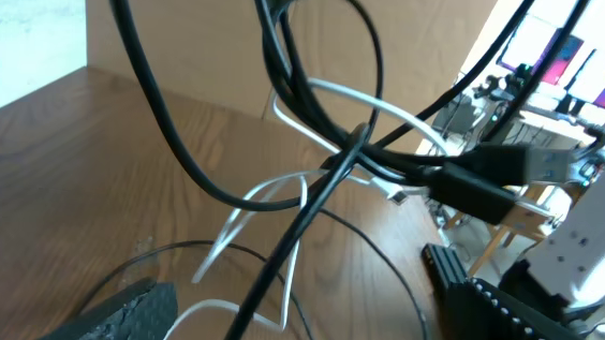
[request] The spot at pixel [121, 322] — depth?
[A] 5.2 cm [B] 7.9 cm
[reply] B
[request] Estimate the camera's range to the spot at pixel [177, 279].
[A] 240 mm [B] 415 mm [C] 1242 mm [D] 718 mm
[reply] B
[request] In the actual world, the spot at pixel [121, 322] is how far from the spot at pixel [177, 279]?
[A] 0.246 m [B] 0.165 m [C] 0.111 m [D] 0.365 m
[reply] D
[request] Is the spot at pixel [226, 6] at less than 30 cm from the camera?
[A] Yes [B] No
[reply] B
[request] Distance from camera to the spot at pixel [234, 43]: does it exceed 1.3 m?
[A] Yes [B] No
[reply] B
